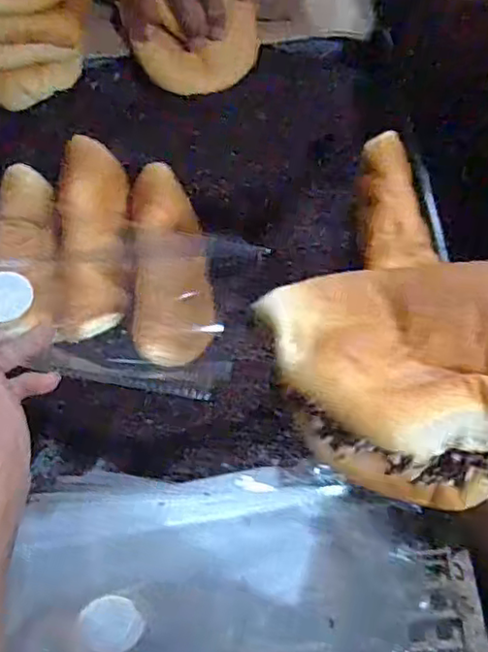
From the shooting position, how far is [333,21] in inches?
26.29

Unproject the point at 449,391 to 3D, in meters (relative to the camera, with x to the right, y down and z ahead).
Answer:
(0.075, 0.025, 0.236)

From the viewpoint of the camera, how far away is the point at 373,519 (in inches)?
18.91

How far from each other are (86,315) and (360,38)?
1.367 feet

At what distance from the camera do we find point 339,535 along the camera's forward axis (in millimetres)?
465

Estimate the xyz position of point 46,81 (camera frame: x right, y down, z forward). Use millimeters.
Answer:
(-189, -232, 601)

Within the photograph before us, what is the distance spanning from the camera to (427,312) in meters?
0.259

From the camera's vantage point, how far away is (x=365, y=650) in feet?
1.458

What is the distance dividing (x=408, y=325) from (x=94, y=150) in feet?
1.068

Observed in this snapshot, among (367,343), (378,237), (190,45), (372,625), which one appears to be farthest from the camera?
(190,45)

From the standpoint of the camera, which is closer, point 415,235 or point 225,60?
point 415,235

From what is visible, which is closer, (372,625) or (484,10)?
(372,625)

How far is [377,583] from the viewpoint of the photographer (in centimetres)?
46.9

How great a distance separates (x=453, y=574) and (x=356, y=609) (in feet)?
0.293

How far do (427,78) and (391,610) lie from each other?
0.498 metres

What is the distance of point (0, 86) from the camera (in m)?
0.579

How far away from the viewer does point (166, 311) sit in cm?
47.1

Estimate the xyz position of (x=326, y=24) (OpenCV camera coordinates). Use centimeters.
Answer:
(8.1, -30.2, 67.0)

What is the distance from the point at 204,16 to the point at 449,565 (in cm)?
51.4

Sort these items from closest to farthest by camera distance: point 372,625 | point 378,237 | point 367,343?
point 367,343 → point 372,625 → point 378,237

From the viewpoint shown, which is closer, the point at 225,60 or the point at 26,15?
the point at 26,15

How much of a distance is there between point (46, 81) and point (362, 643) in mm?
561

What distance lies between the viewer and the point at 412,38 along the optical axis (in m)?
0.649
